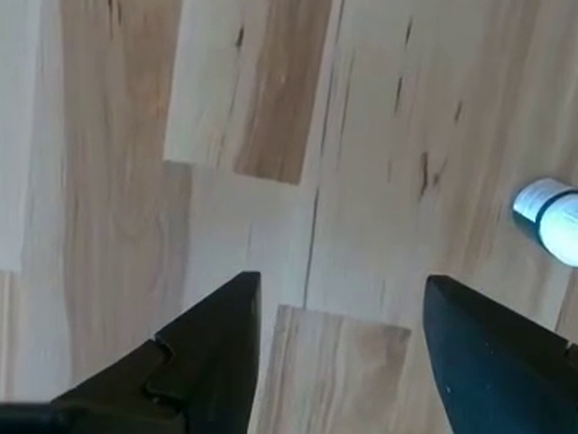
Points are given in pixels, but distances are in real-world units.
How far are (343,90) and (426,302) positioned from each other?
0.078 metres

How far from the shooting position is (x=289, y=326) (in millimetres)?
178

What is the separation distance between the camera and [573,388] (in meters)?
0.062

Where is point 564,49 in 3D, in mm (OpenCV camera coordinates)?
(80, -49, 150)

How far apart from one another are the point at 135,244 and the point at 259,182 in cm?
4.7

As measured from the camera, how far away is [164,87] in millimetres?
167

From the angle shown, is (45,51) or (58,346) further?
(58,346)

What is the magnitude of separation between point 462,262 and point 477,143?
0.124 ft

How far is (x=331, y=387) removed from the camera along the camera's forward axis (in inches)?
7.11

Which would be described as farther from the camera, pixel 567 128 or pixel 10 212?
pixel 10 212

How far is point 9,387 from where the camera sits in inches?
7.69

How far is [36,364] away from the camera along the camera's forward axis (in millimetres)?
192

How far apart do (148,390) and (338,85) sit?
0.120m

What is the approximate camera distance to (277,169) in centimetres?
16.8

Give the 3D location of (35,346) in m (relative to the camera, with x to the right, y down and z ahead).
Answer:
(-0.090, 0.046, 0.190)

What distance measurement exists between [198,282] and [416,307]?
0.237 ft

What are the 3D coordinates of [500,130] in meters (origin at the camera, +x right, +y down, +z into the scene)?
(0.064, -0.026, 0.157)

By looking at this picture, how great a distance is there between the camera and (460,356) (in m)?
0.087

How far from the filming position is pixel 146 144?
171 millimetres

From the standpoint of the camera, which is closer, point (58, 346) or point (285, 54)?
point (285, 54)
